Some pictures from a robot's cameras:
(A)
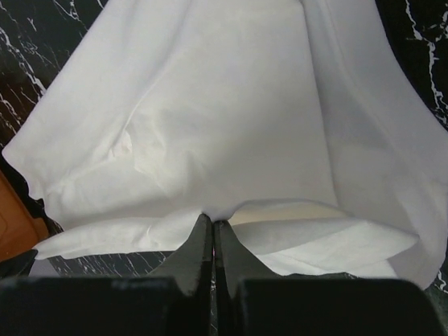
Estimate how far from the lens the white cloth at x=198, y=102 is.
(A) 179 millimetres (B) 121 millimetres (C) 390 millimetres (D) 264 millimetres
D
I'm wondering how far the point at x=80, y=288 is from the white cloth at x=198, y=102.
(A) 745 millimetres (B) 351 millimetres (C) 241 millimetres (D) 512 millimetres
C
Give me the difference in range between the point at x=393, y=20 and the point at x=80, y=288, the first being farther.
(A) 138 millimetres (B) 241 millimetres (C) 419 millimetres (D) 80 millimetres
A
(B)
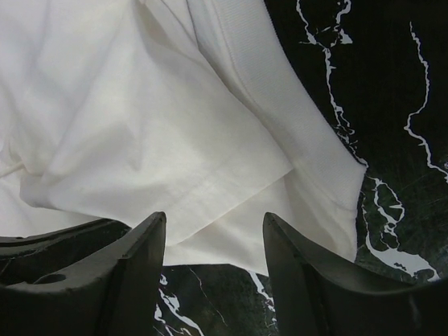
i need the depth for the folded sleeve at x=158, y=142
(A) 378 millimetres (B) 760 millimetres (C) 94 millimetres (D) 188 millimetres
D
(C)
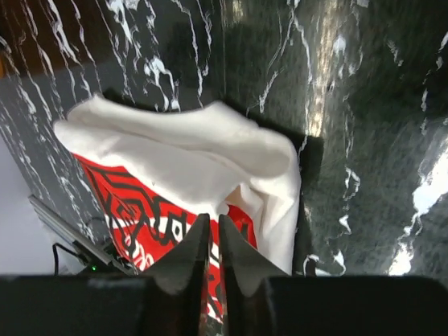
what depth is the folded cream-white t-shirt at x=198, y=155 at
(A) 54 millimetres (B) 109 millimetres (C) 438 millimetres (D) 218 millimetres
D
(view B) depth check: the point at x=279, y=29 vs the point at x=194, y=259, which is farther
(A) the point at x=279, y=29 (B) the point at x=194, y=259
B
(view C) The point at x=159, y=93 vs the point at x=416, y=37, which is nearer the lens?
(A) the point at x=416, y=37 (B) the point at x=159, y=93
A
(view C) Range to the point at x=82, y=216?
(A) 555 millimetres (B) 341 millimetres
A
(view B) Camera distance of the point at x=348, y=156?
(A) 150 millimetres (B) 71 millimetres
A
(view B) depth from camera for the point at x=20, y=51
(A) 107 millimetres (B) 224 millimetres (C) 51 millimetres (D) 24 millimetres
B
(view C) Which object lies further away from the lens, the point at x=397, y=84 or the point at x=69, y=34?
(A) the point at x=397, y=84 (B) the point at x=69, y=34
B
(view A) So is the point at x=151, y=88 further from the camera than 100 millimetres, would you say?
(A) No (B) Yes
B
